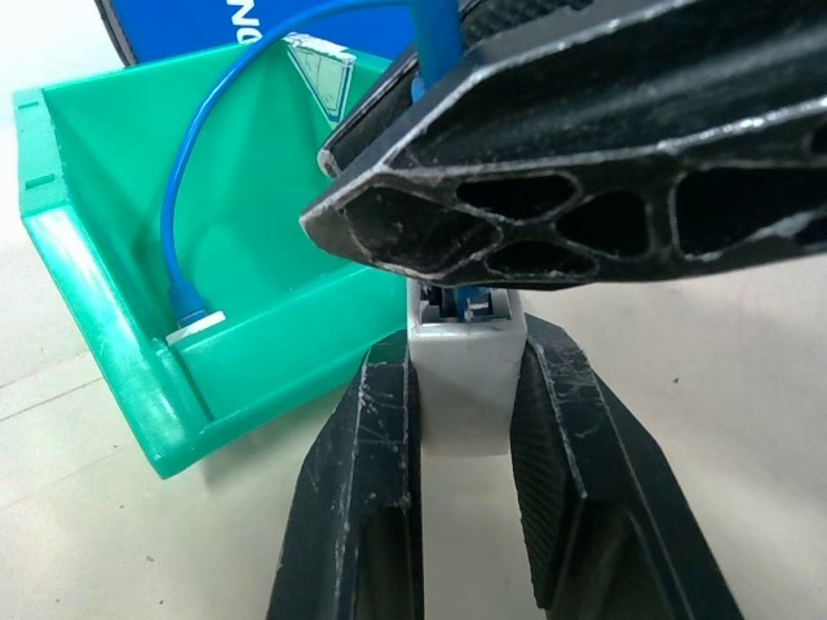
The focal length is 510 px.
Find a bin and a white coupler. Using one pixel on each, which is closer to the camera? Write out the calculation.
Bin: at (97, 297), depth ≈ 11.0 cm
White coupler: at (465, 375), depth ≈ 7.9 cm
Depths: 7.9 < 11.0
Closer to the camera: white coupler
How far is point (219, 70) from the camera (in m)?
0.214
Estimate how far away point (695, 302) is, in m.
0.170
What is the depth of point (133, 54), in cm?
30.0
